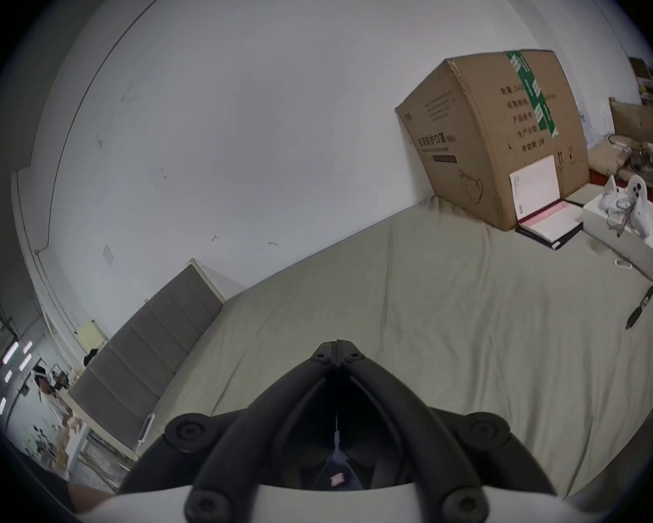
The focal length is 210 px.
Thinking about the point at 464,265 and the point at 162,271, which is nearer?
the point at 464,265

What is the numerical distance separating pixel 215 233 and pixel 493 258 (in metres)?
1.37

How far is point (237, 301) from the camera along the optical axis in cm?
124.3

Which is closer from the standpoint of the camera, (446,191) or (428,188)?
(446,191)

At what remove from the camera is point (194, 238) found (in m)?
1.24

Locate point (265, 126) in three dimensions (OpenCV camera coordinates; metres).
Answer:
(-0.323, -0.694, 0.928)

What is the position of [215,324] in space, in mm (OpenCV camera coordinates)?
(-649, 366, 1104)

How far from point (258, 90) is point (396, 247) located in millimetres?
1045

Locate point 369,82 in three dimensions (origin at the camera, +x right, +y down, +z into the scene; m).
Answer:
(0.205, -0.885, 0.793)

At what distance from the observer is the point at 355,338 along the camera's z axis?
47.5cm

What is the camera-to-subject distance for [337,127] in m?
0.92

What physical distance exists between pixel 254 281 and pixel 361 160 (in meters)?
0.98

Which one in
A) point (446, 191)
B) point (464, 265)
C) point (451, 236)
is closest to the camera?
point (464, 265)

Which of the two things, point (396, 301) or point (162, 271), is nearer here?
point (396, 301)

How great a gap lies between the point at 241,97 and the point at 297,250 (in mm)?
933

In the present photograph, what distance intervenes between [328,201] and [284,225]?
10.83 inches

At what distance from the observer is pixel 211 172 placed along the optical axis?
1045mm

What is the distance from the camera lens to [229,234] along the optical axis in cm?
120.7

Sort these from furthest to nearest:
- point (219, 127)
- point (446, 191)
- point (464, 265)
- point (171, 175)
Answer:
point (171, 175)
point (219, 127)
point (446, 191)
point (464, 265)

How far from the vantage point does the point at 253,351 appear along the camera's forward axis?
0.65 meters

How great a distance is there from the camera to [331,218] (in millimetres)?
1123

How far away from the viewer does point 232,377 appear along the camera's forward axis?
0.57 m

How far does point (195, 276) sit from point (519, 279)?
5.208 feet
